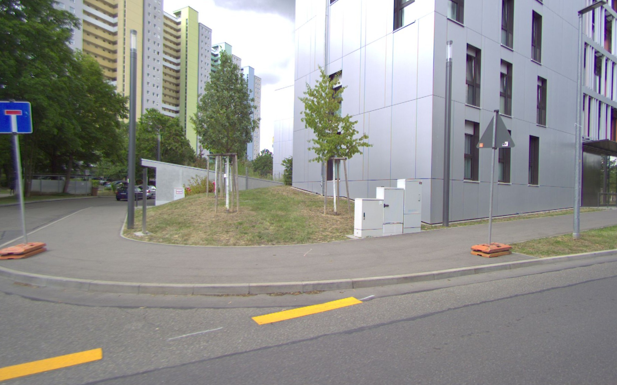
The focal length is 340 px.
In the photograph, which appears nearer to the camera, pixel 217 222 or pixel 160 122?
pixel 217 222

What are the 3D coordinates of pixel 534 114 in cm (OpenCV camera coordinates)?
(1130, -379, 1705)

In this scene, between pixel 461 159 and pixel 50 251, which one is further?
pixel 461 159

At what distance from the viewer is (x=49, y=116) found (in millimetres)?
23439

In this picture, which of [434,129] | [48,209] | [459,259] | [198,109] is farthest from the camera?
[48,209]

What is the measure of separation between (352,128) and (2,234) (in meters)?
11.6

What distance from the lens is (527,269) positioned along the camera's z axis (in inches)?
252

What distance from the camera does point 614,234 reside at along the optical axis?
10.0 m

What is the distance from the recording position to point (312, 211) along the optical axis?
11495mm

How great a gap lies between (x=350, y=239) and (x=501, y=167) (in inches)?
401

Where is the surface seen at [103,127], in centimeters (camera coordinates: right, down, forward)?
(-2278, -689, 3752)

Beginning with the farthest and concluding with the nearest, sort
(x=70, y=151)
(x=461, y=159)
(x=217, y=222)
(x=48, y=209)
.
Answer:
(x=70, y=151) > (x=48, y=209) > (x=461, y=159) > (x=217, y=222)

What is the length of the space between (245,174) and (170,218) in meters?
15.0

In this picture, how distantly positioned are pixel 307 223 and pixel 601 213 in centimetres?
1350

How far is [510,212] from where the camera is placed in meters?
15.0

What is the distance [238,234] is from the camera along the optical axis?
28.6 ft

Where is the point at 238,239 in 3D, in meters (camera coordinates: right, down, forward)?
(-1.69, 1.08, 8.14)

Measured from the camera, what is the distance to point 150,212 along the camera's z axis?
13.7 m

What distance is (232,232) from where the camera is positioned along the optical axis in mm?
8833

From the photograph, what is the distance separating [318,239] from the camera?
341 inches

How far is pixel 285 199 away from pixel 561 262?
897cm

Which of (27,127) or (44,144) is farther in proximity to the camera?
(44,144)

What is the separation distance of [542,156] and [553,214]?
4.00 metres
